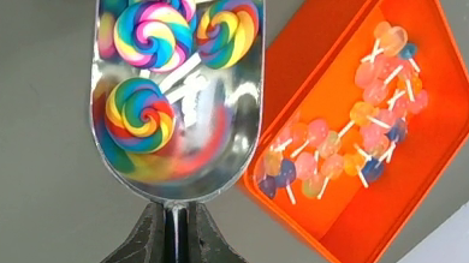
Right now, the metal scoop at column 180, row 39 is 5cm from the gripper tips.
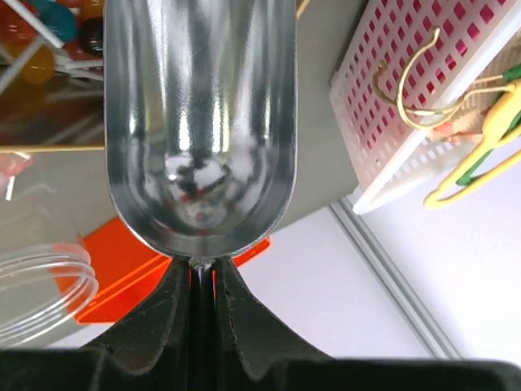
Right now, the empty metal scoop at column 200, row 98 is 6cm from the gripper tips.
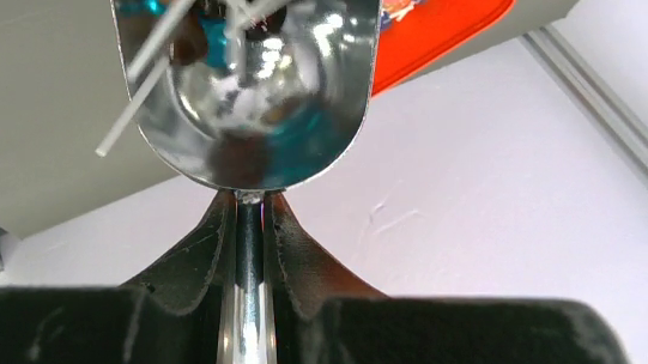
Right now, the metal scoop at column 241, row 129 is 4cm from the gripper tips.
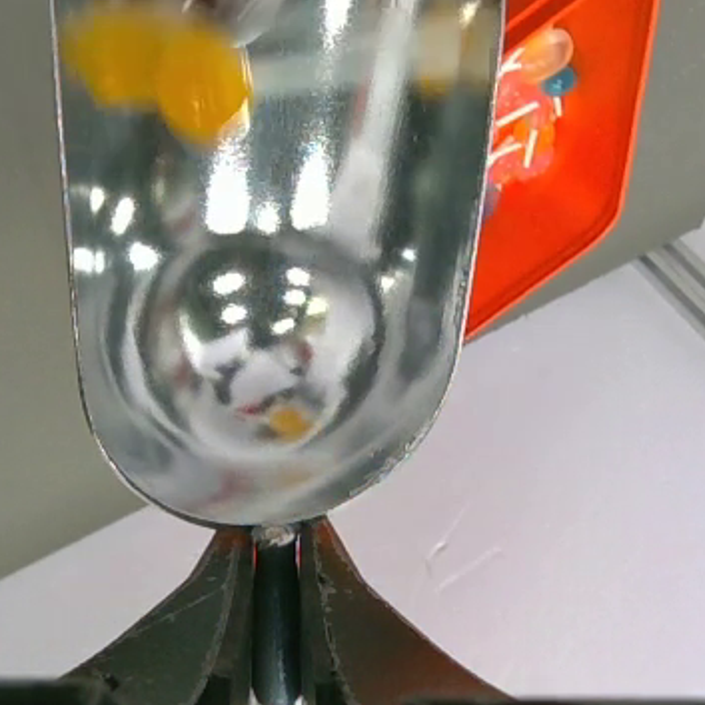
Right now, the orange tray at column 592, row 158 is 31cm from the gripper tips.
